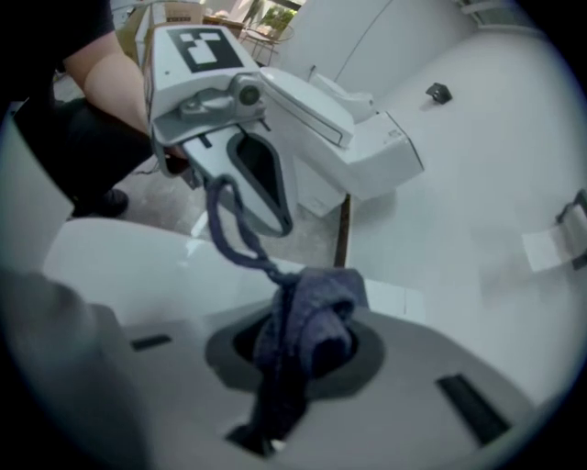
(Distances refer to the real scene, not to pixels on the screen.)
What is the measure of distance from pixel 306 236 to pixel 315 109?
1.972 ft

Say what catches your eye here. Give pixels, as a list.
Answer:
- cloth (302, 335)

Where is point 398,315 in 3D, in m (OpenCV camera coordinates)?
(0.180, 0.145, 0.188)

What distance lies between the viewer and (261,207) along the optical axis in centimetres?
9.7

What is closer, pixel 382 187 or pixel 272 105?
pixel 272 105

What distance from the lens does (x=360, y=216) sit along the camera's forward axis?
837mm

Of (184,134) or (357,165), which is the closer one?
(184,134)

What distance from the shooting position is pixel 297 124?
15.91 inches

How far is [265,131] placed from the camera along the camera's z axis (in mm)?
109

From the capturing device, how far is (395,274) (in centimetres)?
49.9

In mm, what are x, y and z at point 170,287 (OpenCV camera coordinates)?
(-86, 38, 73)

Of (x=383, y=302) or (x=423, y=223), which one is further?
(x=423, y=223)

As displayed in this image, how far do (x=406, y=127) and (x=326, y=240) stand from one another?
27.64 inches

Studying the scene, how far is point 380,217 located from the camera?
27.57 inches

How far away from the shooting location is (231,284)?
95 millimetres

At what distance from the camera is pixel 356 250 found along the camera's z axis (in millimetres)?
751

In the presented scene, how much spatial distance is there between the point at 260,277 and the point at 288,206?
62mm

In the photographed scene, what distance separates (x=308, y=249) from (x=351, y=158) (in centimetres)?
50.5
